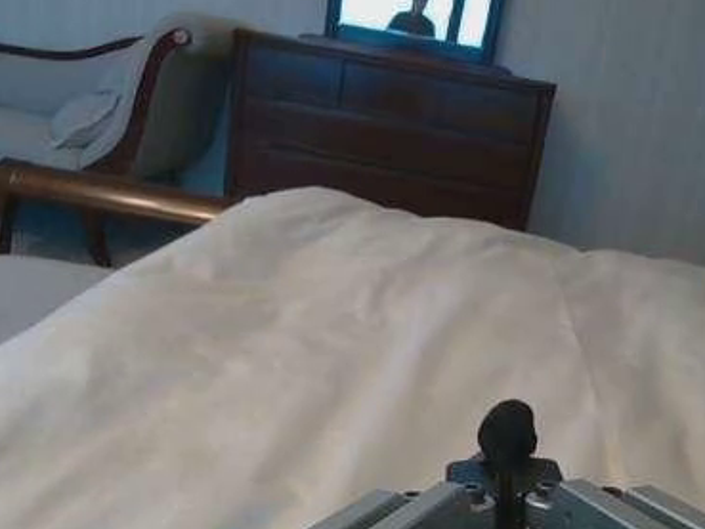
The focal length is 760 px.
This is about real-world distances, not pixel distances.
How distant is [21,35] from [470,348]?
3.264 meters

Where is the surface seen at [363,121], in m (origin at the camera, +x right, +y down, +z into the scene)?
(0.049, -0.519, 2.787)

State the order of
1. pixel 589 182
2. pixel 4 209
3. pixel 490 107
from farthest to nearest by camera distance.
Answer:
pixel 589 182 → pixel 490 107 → pixel 4 209

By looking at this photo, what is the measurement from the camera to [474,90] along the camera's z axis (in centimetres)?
269.5

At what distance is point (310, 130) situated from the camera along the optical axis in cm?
282.6

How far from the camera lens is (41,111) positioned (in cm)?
330.5

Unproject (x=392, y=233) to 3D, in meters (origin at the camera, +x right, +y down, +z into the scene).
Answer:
(0.062, -0.045, 1.122)

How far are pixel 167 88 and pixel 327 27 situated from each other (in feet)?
2.583

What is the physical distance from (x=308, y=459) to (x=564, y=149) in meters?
2.891

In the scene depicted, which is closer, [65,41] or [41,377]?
[41,377]

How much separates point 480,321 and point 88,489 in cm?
45.2

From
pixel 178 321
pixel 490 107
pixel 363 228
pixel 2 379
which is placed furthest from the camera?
pixel 490 107

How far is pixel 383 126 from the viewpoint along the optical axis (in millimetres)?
2779

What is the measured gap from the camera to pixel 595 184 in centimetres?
316.8

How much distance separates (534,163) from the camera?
8.944 feet

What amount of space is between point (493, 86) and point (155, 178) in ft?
4.225

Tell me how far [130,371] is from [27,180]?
0.990 meters

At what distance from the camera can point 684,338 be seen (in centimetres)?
83.8

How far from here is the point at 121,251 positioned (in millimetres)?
2987

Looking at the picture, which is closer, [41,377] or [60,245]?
[41,377]

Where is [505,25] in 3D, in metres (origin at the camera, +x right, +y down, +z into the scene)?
(0.630, -0.980, 3.080)

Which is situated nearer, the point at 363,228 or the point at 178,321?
the point at 178,321

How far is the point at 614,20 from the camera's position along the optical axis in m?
3.002
